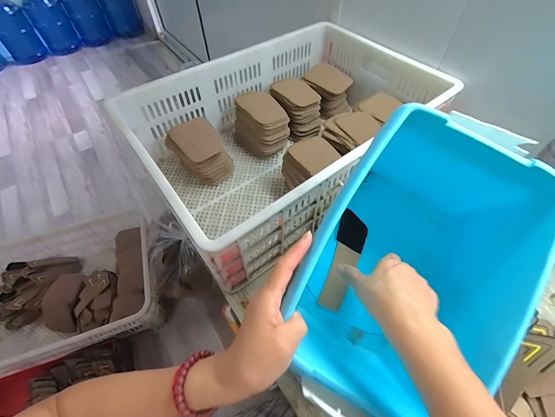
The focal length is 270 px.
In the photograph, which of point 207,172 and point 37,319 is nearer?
point 207,172

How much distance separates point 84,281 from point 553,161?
4.547ft

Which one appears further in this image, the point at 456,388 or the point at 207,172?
the point at 207,172

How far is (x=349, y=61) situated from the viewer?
73.7 centimetres

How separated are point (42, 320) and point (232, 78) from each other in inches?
44.68

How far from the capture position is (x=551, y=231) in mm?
274

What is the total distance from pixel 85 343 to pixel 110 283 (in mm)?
193

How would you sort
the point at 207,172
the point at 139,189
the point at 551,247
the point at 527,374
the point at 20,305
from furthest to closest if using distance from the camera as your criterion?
the point at 139,189 → the point at 20,305 → the point at 207,172 → the point at 527,374 → the point at 551,247

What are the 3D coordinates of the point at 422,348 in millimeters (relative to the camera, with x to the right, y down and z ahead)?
(122, 118, 225)

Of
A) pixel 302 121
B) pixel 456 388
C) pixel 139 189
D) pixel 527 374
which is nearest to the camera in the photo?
pixel 456 388

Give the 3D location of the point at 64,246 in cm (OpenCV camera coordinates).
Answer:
(-86.0, 15.2, 107.8)

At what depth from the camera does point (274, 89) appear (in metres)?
0.72

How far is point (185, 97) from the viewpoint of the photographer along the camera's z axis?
2.035ft

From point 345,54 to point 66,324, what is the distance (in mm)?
1314

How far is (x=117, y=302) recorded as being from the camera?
919 millimetres

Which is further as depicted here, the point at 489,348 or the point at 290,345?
the point at 489,348

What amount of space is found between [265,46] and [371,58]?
27.1 cm

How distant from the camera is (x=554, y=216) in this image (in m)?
0.28

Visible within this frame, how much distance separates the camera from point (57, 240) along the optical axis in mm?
1050

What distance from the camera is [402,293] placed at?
0.26 meters

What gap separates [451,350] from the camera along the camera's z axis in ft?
0.74

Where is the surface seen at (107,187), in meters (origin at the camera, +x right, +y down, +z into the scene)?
(-0.976, -0.122, 1.535)

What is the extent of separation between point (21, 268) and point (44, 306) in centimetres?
21.7
